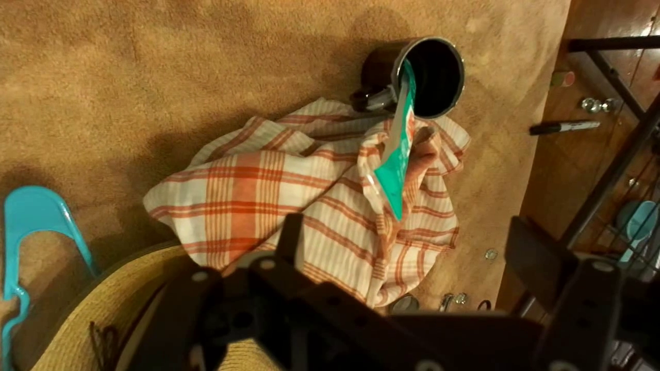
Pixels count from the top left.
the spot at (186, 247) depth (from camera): 0.292 m
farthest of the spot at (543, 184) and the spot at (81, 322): the spot at (543, 184)
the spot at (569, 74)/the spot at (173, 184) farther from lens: the spot at (569, 74)
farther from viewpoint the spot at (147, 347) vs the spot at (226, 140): the spot at (226, 140)
